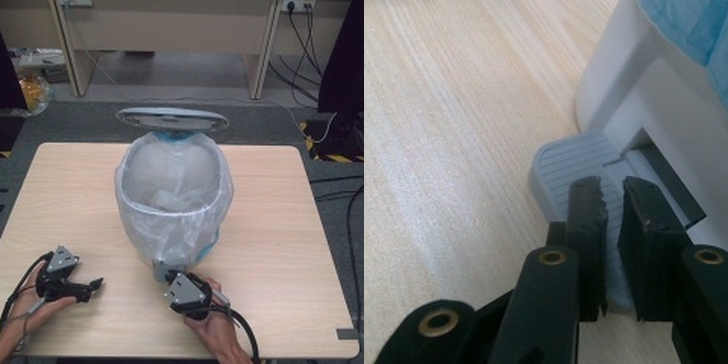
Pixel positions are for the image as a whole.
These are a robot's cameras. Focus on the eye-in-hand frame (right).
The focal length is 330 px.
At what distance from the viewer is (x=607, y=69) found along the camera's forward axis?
0.127 metres

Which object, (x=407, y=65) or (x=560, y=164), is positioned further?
(x=407, y=65)

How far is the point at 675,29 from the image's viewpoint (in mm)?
85

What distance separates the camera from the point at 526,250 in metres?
0.116

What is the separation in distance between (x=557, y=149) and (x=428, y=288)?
2.27 inches

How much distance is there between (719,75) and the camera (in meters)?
0.076

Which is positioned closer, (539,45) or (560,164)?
(560,164)

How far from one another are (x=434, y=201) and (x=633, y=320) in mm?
79

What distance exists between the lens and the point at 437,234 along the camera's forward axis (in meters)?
0.109

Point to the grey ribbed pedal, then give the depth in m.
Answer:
[568,161], 0.109 m

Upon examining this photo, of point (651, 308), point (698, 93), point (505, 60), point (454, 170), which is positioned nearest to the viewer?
point (651, 308)

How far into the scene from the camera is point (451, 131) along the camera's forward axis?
132mm

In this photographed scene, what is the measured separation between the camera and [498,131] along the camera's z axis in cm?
14.1

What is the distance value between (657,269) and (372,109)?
112 mm

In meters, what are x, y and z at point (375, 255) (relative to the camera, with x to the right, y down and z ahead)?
(-0.048, 0.021, 0.099)

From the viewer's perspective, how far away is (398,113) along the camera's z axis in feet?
0.421

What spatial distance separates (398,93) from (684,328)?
0.127 meters

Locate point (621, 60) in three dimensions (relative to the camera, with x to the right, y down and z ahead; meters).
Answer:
(0.028, -0.045, 0.119)
